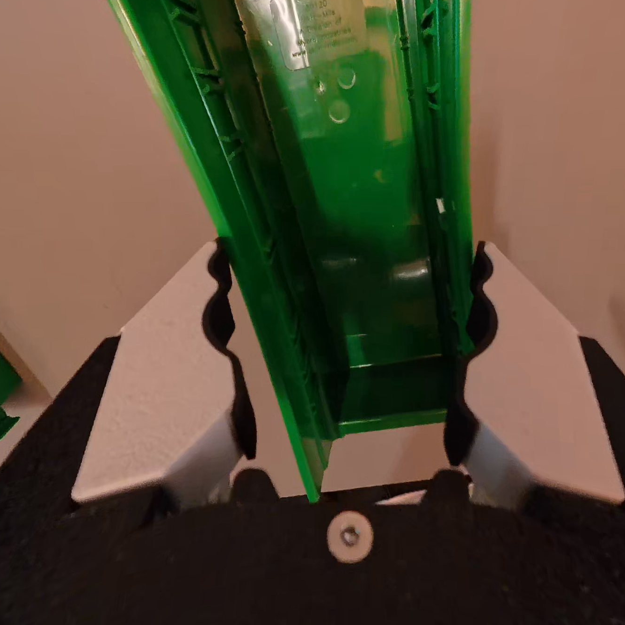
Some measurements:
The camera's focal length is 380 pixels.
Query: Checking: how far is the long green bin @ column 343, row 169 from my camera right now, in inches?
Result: Roughly 7.5 inches from the viewpoint.
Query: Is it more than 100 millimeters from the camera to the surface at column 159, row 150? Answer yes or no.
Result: Yes
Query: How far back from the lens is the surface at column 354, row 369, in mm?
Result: It's roughly 263 millimeters from the lens.
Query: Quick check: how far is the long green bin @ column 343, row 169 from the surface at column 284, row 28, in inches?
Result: Close to 2.7 inches.
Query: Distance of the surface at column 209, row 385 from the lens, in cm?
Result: Its depth is about 8.1 centimeters.
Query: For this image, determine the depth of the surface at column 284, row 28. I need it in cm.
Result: The depth is 16.3 centimeters.
